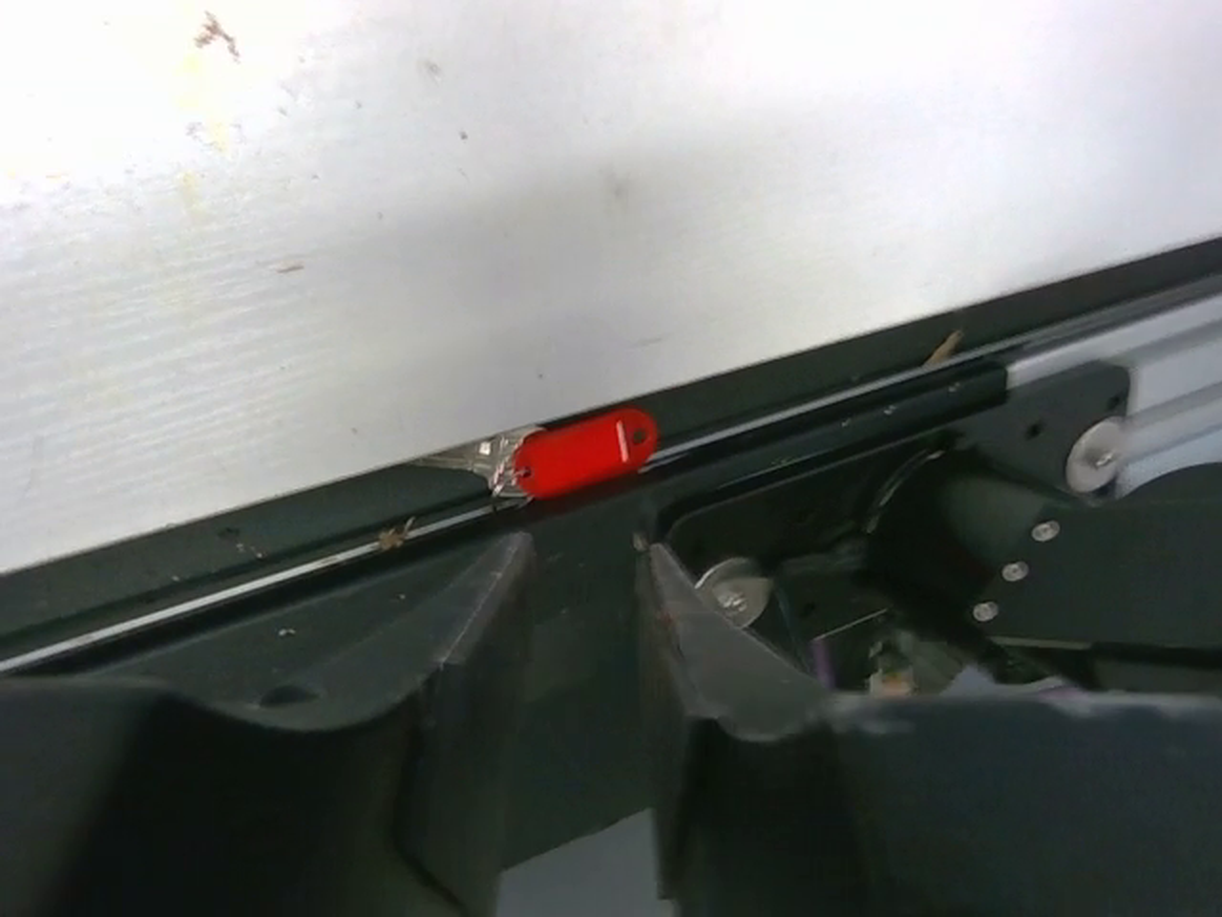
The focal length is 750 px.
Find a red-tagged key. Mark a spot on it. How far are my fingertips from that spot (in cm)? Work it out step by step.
Where the fingertips would meet: pixel (581, 553), depth ≈ 14.9 cm
Red-tagged key: pixel (604, 447), depth ≈ 23.6 cm
Forward = object depth - fingertip depth = 23.6 - 14.9 = 8.7 cm
Right of the fingertips ≈ 0.4 cm
Down from the fingertips ≈ -2.3 cm
Distance = sqrt(forward^2 + right^2 + down^2) = sqrt(8.7^2 + 0.4^2 + (-2.3)^2) = 9.0 cm
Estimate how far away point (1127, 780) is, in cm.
3.1
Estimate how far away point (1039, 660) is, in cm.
20.8
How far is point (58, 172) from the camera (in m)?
0.16
